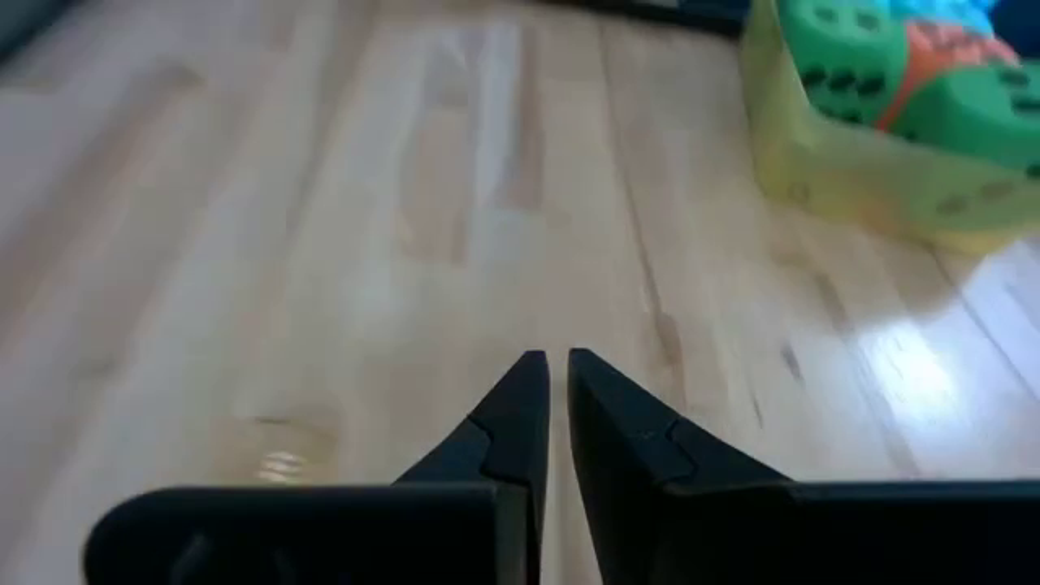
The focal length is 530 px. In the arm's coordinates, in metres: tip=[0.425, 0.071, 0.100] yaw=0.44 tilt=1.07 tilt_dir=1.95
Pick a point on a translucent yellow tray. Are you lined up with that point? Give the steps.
Translucent yellow tray: at (930, 195)
Going straight down, the gripper lands at: (505, 540)
Gap right in the picture: about 0.256 m
Gap up in the picture: about 0.200 m
Picture right, in the arm's axes = (cos(yaw), sin(yaw)) = (cos(0.44), sin(0.44)) = (0.905, 0.426)
Picture up, in the arm's axes = (-sin(yaw), cos(yaw)) = (-0.426, 0.905)
Move = gap right * picture right + gap up * picture up = 0.256 * (0.905, 0.426) + 0.200 * (-0.426, 0.905) = (0.146, 0.290) m
Goal = tip + move = (0.425, 0.071) + (0.146, 0.290) = (0.571, 0.361) m
Length of the move = sqrt(0.146^2 + 0.290^2) = 0.325 m
Lined up (within 0.02 m)? 0.325 >= 0.02, so no
